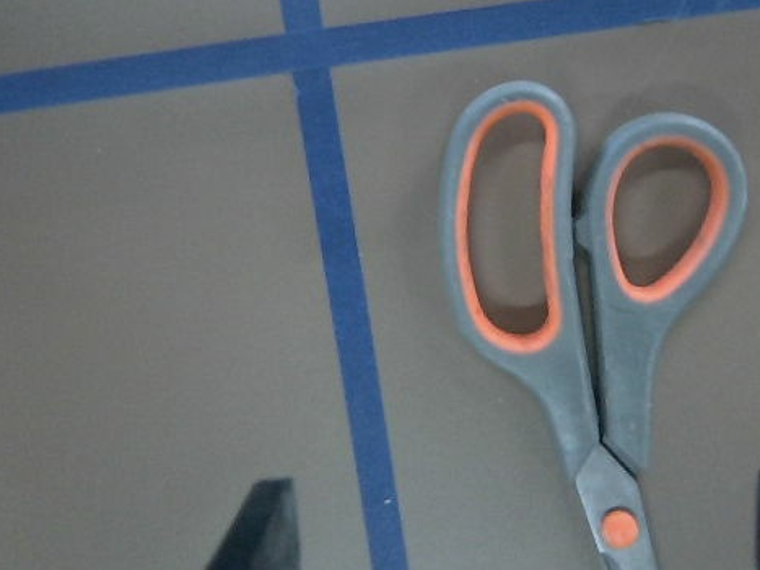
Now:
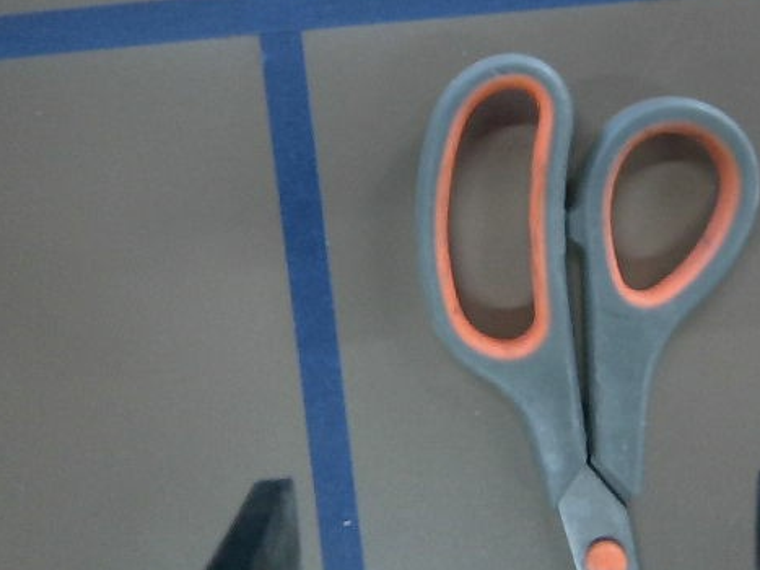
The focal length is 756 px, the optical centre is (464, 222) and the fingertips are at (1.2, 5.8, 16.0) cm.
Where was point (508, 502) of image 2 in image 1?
[531, 479]
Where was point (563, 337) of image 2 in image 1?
[574, 332]
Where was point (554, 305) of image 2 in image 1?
[565, 303]
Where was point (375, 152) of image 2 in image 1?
[400, 173]
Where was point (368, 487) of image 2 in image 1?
[406, 469]
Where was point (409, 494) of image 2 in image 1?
[442, 474]
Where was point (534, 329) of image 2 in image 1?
[548, 326]
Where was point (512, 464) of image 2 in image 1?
[533, 444]
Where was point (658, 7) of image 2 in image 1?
[649, 31]
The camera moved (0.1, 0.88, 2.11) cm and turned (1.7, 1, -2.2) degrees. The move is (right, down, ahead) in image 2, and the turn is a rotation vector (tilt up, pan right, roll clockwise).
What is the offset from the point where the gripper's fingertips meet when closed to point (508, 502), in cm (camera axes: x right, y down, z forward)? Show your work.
In image 1: (531, 479)
Lens distortion: small
Corrected for the turn = (531, 479) rotated by (-1.7, -1, 2.2) degrees = (508, 506)
Shift in y = 506 − 502 = 4 px, too small to triangulate
Depth by eye ≈ 18.9 cm
Right of the camera = (x − centre x) × depth ÷ focal length = (508 − 464) × 18.9 ÷ 756 = 1.1 cm
Down from the camera = (y − centre y) × depth ÷ focal length = (502 − 222) × 18.9 ÷ 756 = 7.0 cm
From the fingertips = (right, down, depth) − fingertips = (1.1, 7.0, 18.9) − (1.2, 5.8, 16.0) = (-0.1, 1.2, 2.9) cm
If I closed now, would that point be between the fingertips? no
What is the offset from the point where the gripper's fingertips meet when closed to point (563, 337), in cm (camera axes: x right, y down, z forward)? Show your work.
In image 1: (574, 332)
Lens distortion: small
Corrected for the turn = (574, 332) rotated by (-1.7, -1, 2.2) degrees = (556, 359)
Shift in y = 359 − 337 = 22 px
Pixels from centre = 359 − 222 = 137 px
Depth = (focal length × move down − pixels from centre × move ahead) ÷ shift = (756 × 0.88 − 137 × 2.11) ÷ 22 = (665.28 − 289.07) ÷ 22 = 376.21 ÷ 22 = 17.1 cm
Right of the camera = (x − centre x) × depth ÷ focal length = (563 − 464) × 17.1 ÷ 756 = 2.2 cm
Down from the camera = (y − centre y) × depth ÷ focal length = (337 − 222) × 17.1 ÷ 756 = 2.6 cm
From the fingertips = (right, down, depth) − fingertips = (2.2, 2.6, 17.1) − (1.2, 5.8, 16.0) = (1.0, -3.2, 1.1) cm
If I closed now, would that point be between the fingertips? no
